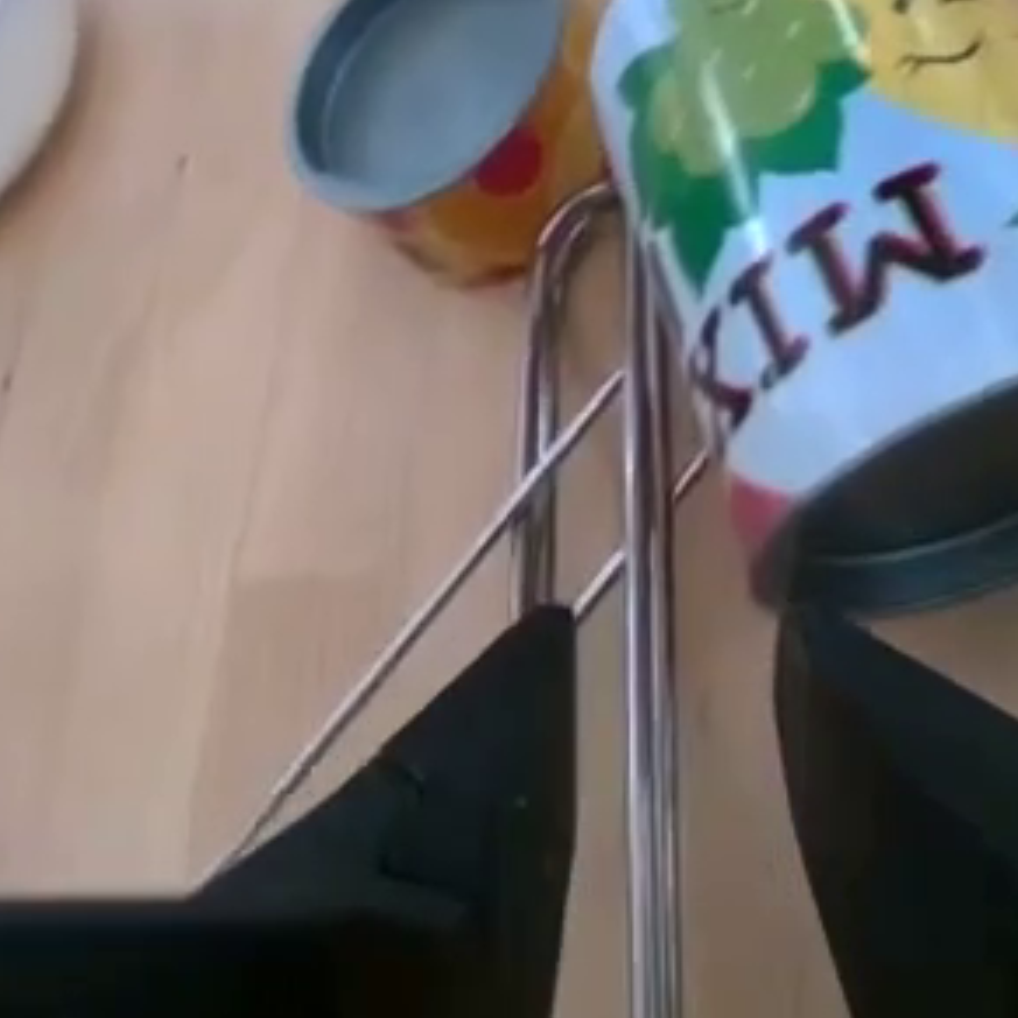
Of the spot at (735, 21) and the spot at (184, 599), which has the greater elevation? The spot at (735, 21) is higher.
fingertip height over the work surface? I'd estimate 6.8 cm.
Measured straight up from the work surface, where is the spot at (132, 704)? It's 0.0 cm up.
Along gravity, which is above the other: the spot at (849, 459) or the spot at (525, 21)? It's the spot at (849, 459).
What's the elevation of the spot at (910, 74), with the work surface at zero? It's 5.8 cm up.
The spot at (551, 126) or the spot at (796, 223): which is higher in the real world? It's the spot at (796, 223).
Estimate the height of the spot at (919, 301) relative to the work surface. Its height is 6.0 cm.
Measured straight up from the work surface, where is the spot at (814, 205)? Its height is 6.0 cm.
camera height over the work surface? It's 16.9 cm up.
